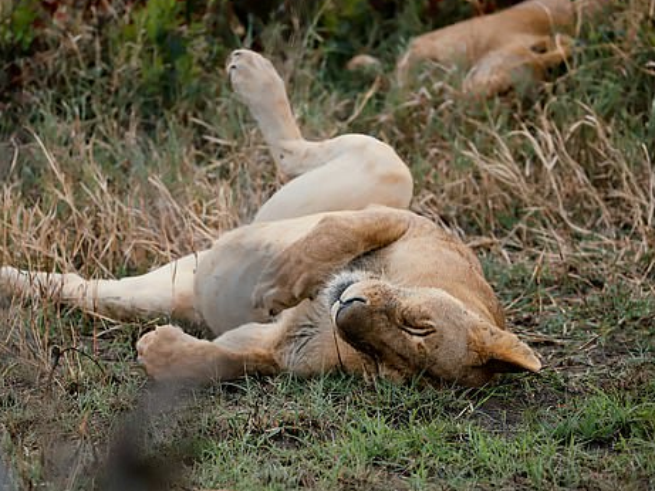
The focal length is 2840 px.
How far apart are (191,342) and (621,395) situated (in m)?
1.38

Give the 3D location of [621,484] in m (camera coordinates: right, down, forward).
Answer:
(0.78, 0.63, 7.52)

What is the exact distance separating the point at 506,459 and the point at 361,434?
482mm

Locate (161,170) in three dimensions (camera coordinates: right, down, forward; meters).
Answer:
(-0.74, -0.33, 12.63)

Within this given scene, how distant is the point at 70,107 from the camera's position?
533 inches

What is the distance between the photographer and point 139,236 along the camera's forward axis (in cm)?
1140

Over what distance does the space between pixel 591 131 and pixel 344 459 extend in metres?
5.70

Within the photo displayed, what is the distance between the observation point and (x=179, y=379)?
853 cm

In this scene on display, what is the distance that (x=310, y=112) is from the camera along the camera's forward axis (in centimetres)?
1363

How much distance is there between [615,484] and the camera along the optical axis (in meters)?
7.52

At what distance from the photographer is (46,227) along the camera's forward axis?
11.0 m

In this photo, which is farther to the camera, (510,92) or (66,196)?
(510,92)

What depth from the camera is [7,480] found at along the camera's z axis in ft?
21.6

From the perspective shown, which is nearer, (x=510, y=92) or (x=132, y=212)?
(x=132, y=212)

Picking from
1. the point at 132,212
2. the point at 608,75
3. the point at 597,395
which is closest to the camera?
the point at 597,395

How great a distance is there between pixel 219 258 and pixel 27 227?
5.01 feet

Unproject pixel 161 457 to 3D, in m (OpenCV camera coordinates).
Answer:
(-0.22, 0.28, 3.70)

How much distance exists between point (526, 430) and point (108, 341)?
2.16m

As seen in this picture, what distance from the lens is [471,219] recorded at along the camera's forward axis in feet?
41.9

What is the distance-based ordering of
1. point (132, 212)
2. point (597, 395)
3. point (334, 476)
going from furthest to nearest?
1. point (132, 212)
2. point (597, 395)
3. point (334, 476)

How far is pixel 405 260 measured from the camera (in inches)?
365

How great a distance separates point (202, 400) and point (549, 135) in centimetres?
477

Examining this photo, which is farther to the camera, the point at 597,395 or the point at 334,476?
the point at 597,395
